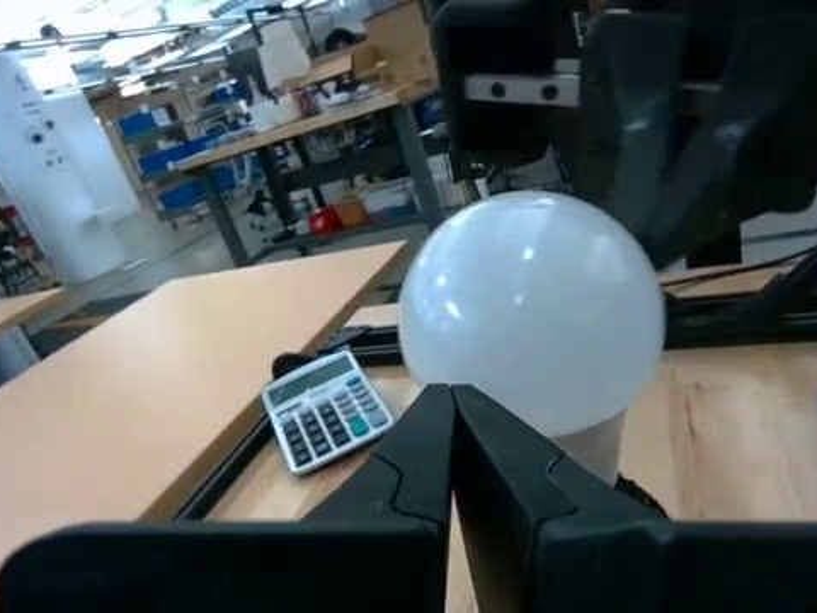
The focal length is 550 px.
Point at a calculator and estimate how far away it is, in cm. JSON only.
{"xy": [331, 416], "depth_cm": 61.3}
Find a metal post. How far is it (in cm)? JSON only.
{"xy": [414, 150], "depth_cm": 266.9}
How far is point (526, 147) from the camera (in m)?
0.226
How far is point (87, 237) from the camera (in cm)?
522.6
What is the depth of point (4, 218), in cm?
248.1
